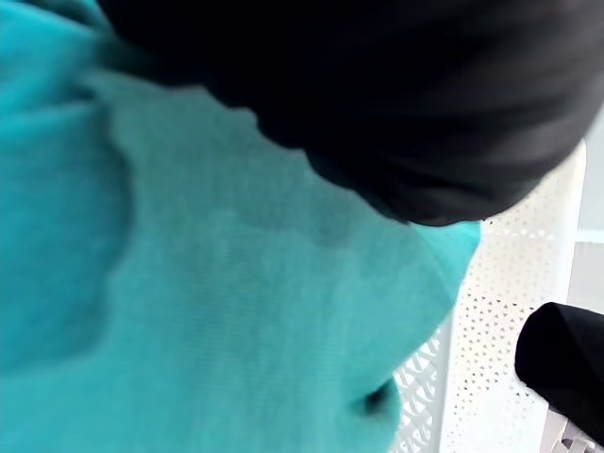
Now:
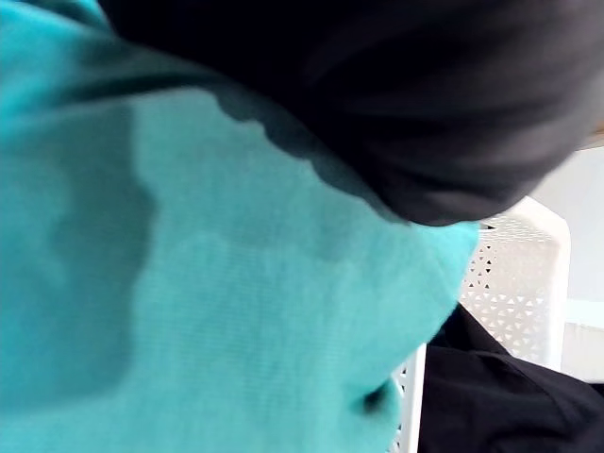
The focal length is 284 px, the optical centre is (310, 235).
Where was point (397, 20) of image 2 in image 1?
on the gripper
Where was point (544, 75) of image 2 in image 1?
on the gripper
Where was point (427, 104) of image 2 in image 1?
on the gripper
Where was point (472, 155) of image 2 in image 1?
on the gripper
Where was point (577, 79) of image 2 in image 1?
on the gripper
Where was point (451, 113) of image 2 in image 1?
on the gripper
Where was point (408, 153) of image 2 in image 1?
on the gripper
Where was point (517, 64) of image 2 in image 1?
on the gripper
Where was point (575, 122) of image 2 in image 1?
on the gripper
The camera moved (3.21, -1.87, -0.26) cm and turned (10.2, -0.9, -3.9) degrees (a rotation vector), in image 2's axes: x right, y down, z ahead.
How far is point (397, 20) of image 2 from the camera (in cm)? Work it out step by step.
In image 1: it moves with the camera, so can't triangulate
Estimated depth: about 4.6 cm
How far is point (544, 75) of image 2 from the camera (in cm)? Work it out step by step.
In image 1: it moves with the camera, so can't triangulate
Estimated depth: about 4.9 cm
